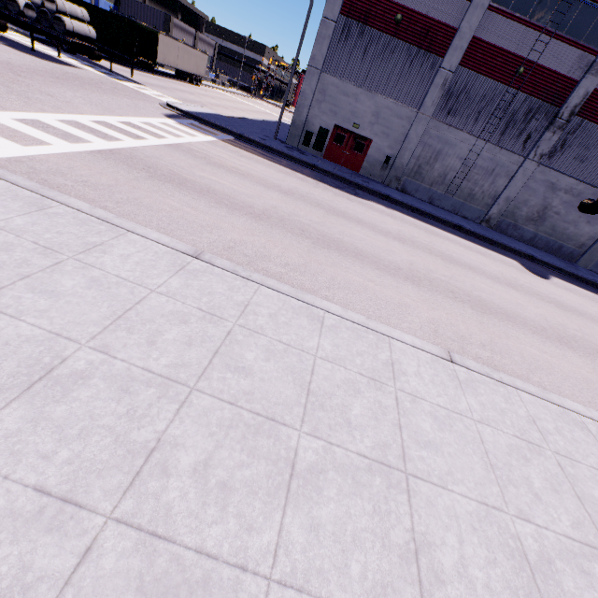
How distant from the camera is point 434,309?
7.75 meters

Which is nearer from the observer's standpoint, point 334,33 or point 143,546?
point 143,546

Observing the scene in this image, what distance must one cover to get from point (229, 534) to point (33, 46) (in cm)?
2844

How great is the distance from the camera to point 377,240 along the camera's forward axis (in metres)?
11.0

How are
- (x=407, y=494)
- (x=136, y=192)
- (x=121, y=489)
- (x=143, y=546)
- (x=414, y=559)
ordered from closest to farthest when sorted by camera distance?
(x=143, y=546) < (x=121, y=489) < (x=414, y=559) < (x=407, y=494) < (x=136, y=192)

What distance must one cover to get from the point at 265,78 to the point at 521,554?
311 ft

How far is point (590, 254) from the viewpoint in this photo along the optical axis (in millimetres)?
22438

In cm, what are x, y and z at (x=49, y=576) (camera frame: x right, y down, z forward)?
(-154, 172, 185)

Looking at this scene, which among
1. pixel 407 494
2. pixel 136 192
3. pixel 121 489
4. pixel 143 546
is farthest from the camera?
pixel 136 192

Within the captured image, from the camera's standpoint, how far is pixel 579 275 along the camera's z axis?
19.1 meters

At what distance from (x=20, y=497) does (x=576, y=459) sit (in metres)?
6.58

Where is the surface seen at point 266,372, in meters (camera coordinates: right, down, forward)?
(-0.41, 0.92, 3.76)

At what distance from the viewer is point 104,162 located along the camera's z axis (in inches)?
323

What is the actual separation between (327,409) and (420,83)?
23.4 m

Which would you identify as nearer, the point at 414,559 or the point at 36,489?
the point at 36,489

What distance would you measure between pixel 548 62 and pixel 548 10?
2.50 m

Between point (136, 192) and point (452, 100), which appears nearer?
point (136, 192)

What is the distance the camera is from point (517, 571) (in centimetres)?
283

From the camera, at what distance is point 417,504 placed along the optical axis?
304cm

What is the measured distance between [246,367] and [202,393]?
651 mm

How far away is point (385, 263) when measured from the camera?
934 cm

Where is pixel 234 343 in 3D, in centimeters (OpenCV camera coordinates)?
(-85, 59, 398)

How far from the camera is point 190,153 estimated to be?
11.9 metres
